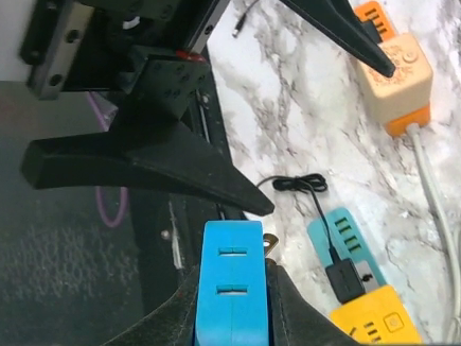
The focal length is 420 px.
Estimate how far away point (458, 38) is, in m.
0.465
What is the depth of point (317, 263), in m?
0.460
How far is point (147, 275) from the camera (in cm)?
53.2
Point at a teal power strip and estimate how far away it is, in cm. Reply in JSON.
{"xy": [347, 237], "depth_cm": 42.4}
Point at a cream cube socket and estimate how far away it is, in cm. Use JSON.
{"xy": [396, 97], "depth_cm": 38.8}
